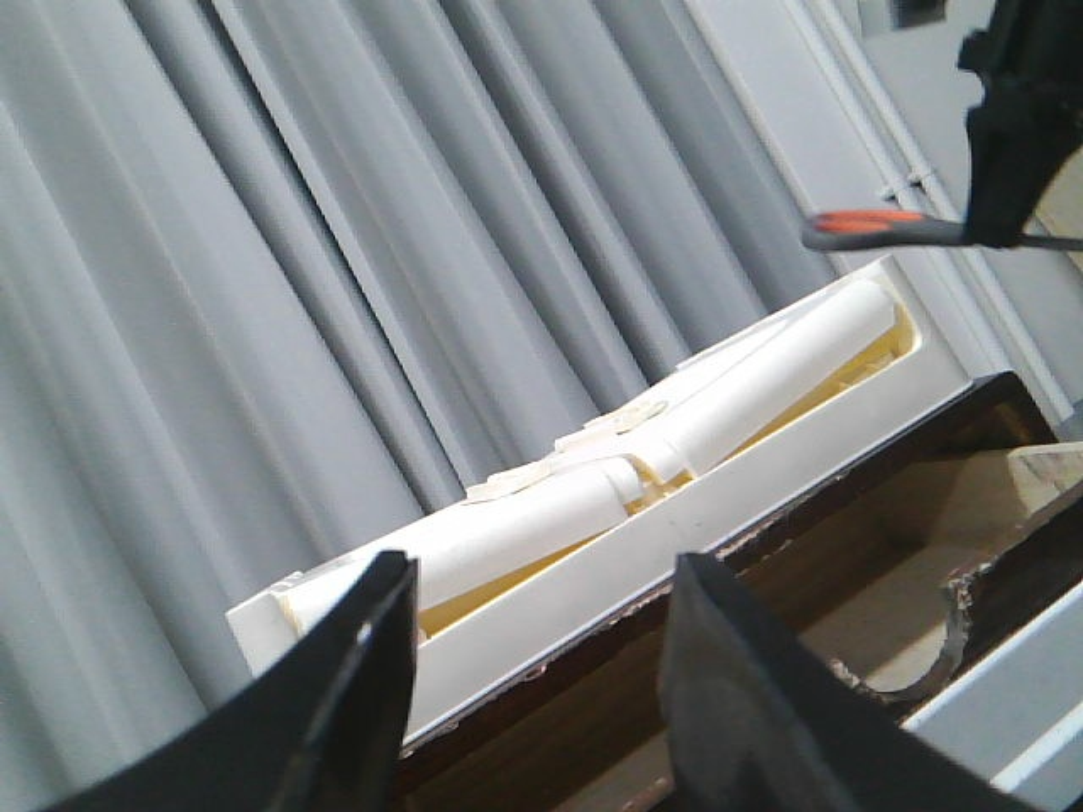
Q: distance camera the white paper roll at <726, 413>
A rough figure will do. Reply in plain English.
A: It's roughly 0.36 m from the lens.
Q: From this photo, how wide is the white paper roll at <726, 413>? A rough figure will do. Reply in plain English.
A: It's about 0.03 m across.
